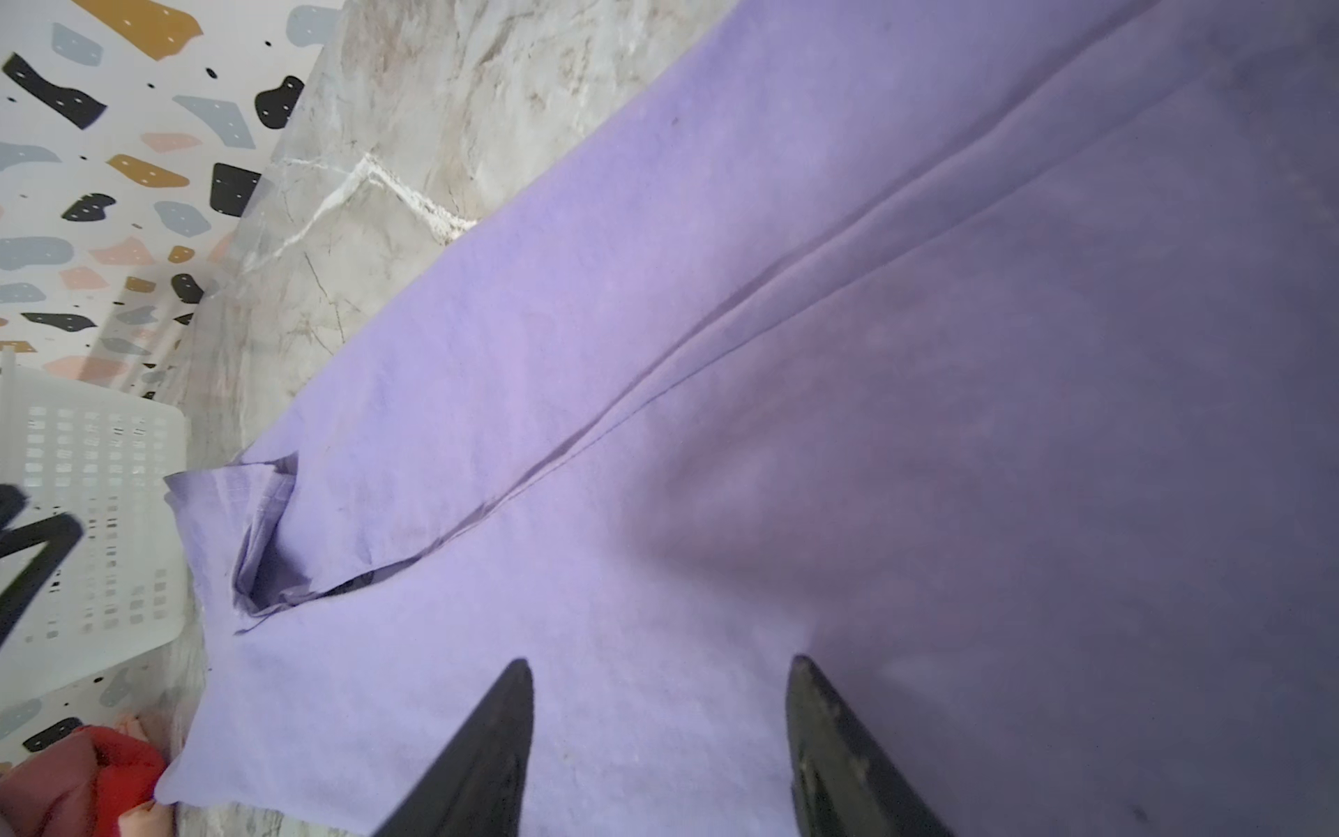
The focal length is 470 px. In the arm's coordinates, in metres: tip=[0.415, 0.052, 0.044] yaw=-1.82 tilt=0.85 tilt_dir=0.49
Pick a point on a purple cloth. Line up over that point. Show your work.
Purple cloth: at (872, 376)
Where the gripper would land: (703, 653)
Gap right in the picture: about 0.039 m
Gap up in the picture: about 0.056 m
Picture right, in the arm's axes = (cos(yaw), sin(yaw)) = (cos(-1.82), sin(-1.82)) = (-0.247, -0.969)
Picture up, in the arm's axes = (-sin(yaw), cos(yaw)) = (0.969, -0.247)
Move = gap right * picture right + gap up * picture up = 0.039 * (-0.247, -0.969) + 0.056 * (0.969, -0.247) = (0.045, -0.052) m
New position = tip + move = (0.415, 0.052) + (0.045, -0.052) = (0.460, 0.000) m
Distance to move = sqrt(0.045^2 + (-0.052)^2) = 0.069 m
Lined up before the move (within 0.02 m)? 0.069 >= 0.02, so no
